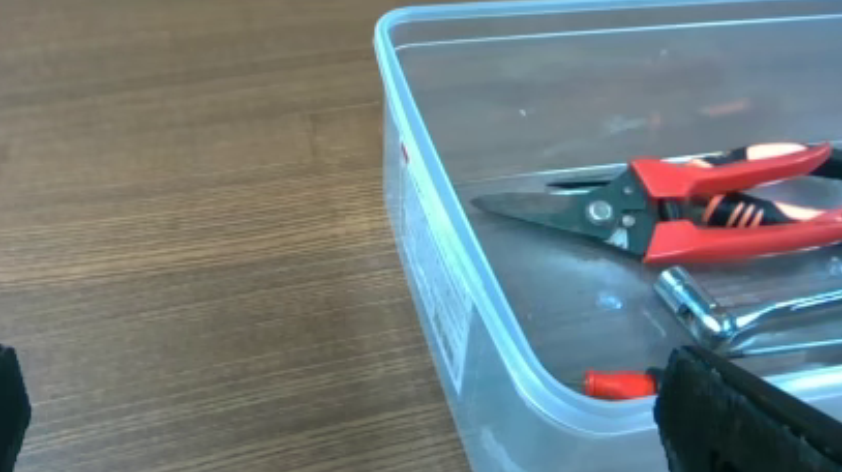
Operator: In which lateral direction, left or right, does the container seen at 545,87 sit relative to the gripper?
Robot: right
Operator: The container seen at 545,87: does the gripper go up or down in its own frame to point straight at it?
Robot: down
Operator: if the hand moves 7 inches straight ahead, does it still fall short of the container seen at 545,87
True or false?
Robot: true
